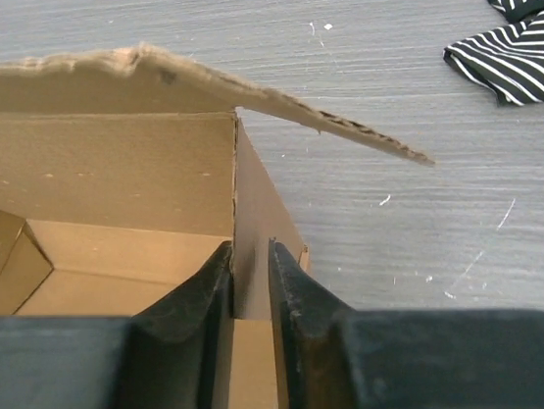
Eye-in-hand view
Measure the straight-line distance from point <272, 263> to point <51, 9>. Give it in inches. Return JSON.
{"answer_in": 23.2}
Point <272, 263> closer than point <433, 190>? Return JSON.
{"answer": true}
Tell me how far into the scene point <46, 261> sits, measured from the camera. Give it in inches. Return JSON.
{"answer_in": 13.3}
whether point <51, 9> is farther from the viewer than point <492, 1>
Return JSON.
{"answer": true}
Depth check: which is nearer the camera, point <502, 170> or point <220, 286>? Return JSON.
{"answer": "point <220, 286>"}
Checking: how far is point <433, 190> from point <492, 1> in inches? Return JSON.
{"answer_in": 8.4}
